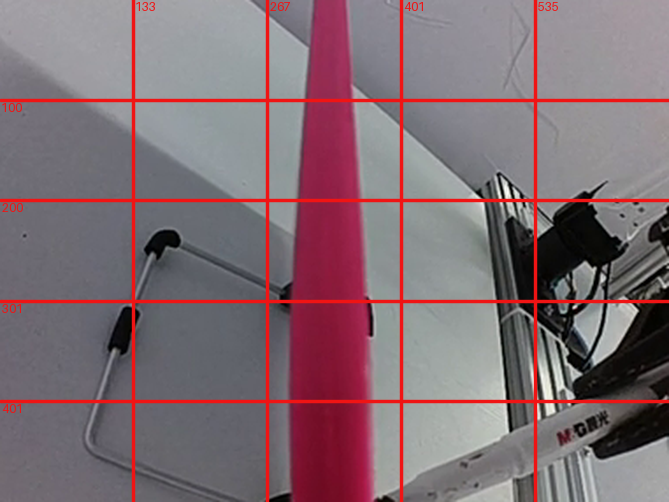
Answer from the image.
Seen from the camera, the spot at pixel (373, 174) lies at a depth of 64.8 centimeters.
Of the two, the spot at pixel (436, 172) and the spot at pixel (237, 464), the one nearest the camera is the spot at pixel (237, 464).
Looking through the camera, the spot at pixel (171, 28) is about 54.8 centimeters away.
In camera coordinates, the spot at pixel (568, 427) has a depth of 11.7 centimeters.
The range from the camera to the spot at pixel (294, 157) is 55.5 centimeters.
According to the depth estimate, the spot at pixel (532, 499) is 46.0 centimeters from the camera.
